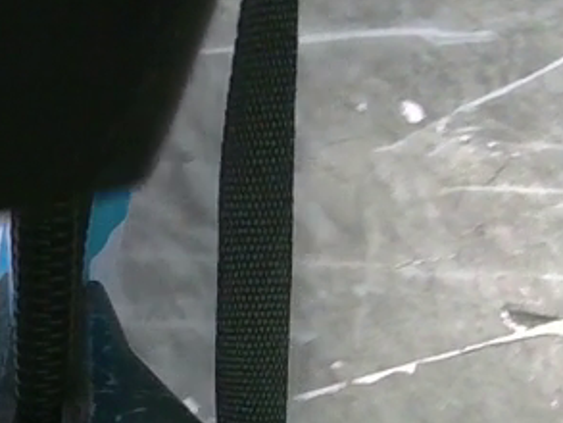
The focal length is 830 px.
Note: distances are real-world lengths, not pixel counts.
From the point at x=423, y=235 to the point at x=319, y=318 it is 48 mm.
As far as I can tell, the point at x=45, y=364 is 95 mm from the camera.
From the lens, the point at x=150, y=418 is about 85 mm away.
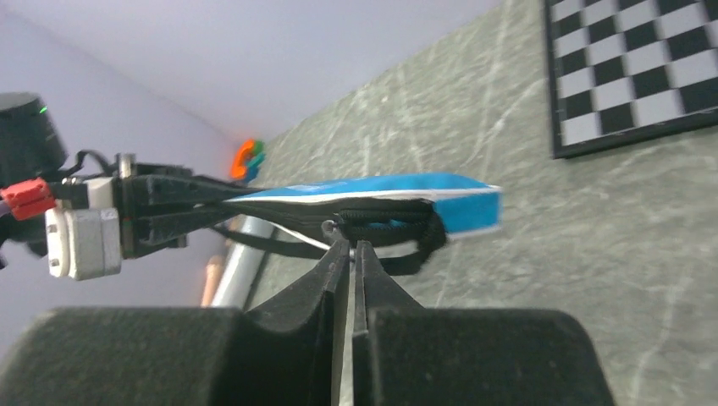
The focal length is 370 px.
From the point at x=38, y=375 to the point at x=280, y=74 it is 911 mm.
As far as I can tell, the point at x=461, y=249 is 489 mm from the camera.
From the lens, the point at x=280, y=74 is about 867 mm away.
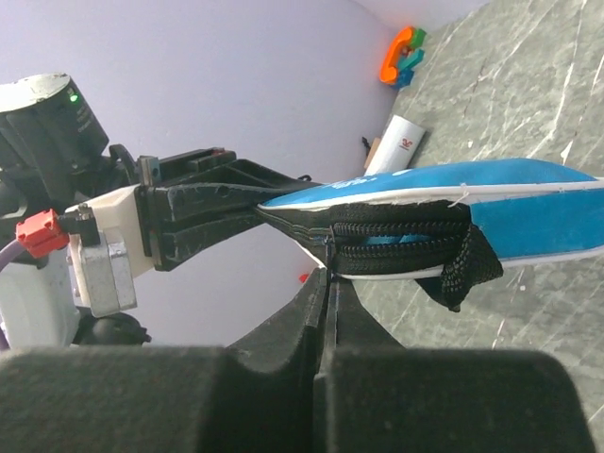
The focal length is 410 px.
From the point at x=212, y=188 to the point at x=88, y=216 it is 82 mm.
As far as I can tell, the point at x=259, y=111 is 874 mm from the camera.
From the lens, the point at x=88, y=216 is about 235 mm away.
